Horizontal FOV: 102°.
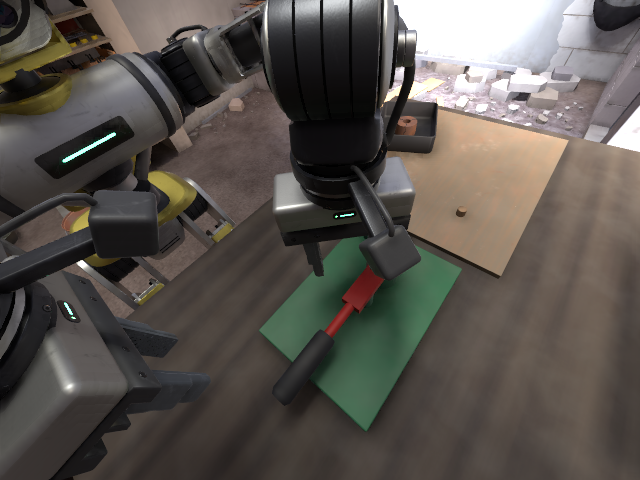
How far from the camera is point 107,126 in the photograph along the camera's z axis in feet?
1.20

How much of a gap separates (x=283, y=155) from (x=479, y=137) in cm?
161.6

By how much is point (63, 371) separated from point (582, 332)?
1.568ft

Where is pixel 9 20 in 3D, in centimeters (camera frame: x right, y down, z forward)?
(-31.4, -22.2, 26.2)

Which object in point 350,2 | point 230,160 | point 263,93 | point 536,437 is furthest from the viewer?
point 263,93

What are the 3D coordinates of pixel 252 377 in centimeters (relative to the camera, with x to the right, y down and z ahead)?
(-8.5, 17.4, 32.7)

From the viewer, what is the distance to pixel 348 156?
161 mm

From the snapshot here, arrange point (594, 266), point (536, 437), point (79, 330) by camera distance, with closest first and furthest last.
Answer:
point (79, 330) < point (536, 437) < point (594, 266)

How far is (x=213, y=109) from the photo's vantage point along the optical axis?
2490mm

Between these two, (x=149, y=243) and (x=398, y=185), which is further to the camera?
(x=398, y=185)

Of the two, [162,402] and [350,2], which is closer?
[350,2]

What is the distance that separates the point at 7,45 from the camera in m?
0.29

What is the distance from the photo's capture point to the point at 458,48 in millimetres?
2554

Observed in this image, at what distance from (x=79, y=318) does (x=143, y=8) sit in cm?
255.1

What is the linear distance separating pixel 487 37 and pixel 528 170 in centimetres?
279.4

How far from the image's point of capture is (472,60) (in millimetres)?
2352

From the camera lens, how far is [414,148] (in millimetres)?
534

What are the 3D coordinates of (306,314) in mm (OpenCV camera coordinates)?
(-18, 100, 348)

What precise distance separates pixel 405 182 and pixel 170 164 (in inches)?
91.98

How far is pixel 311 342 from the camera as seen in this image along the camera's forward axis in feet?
0.94

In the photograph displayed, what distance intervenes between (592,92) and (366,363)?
299.4 cm

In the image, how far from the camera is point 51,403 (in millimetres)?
99
